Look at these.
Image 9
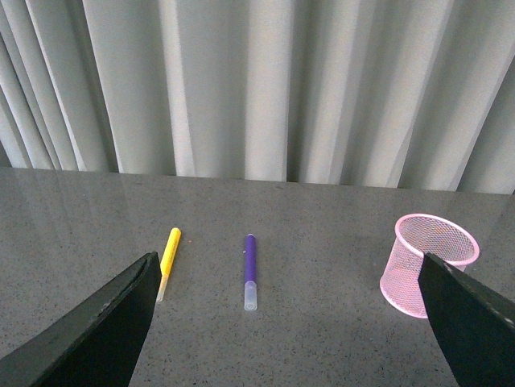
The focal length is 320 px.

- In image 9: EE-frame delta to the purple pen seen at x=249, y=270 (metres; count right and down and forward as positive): -0.02, +0.23, +0.25
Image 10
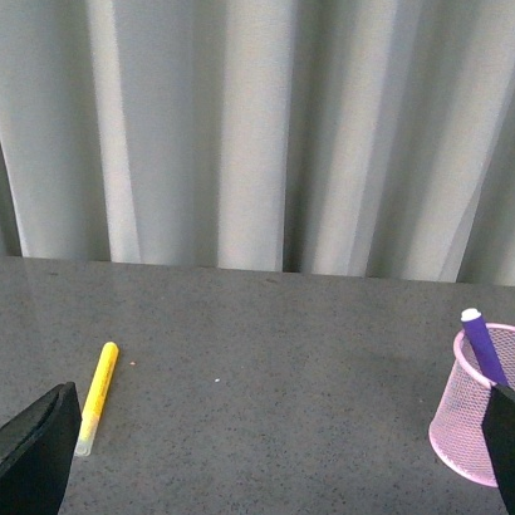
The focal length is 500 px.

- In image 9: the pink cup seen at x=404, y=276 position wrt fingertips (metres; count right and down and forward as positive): +0.16, +0.20, +0.20
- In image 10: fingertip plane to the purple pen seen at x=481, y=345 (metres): 0.23
